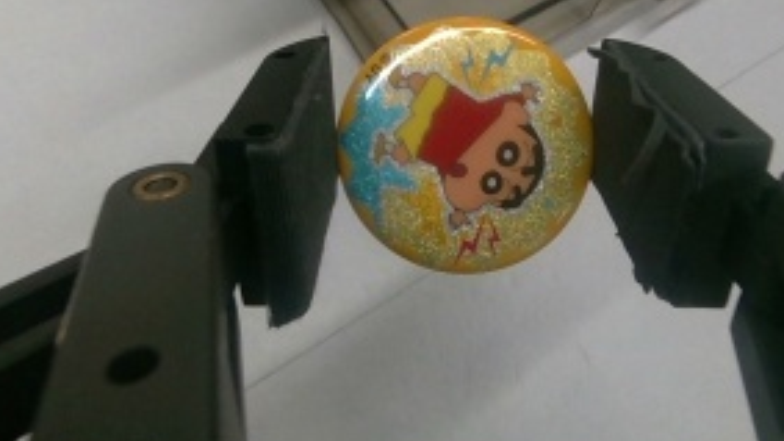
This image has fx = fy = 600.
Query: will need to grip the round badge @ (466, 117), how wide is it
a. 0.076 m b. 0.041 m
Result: b.
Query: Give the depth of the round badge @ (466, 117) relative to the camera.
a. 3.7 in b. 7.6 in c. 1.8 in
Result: a.
